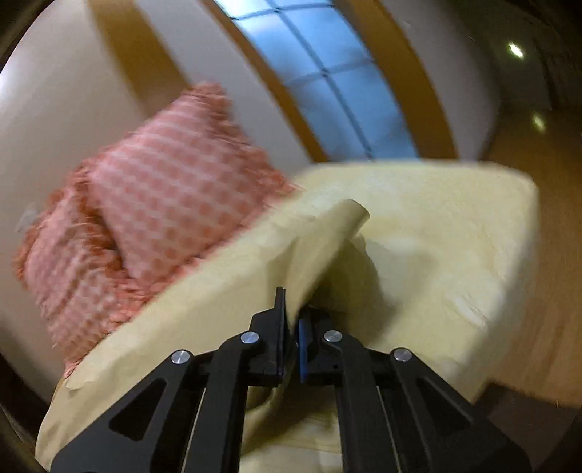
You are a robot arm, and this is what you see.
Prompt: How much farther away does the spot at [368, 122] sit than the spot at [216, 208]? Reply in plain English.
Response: The spot at [368, 122] sits 71.3cm further back.

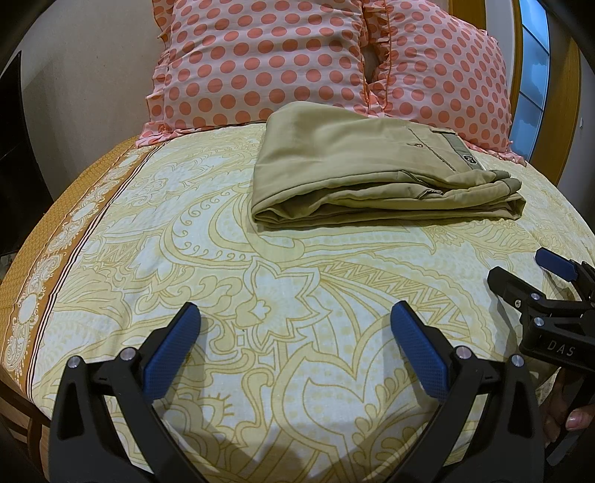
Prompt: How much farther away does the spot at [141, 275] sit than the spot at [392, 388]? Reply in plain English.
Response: The spot at [141, 275] sits 4.7cm further back.

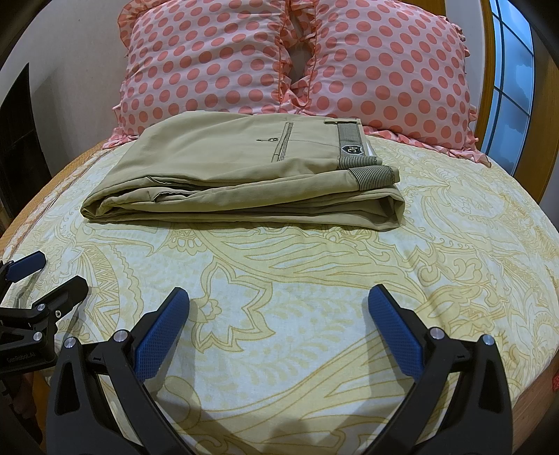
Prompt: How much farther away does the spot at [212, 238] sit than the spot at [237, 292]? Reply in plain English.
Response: The spot at [212, 238] sits 3.3cm further back.

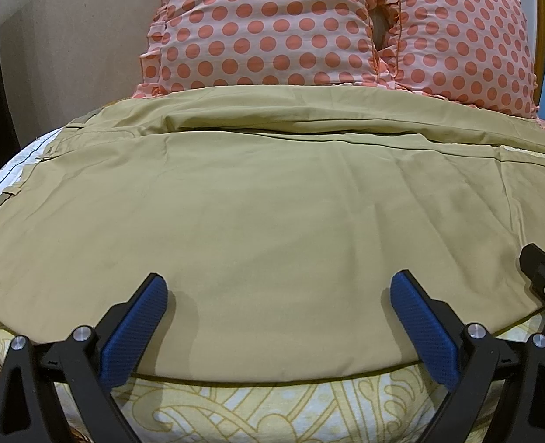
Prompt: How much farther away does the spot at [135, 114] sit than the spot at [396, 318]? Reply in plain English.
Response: The spot at [135, 114] sits 23.3cm further back.

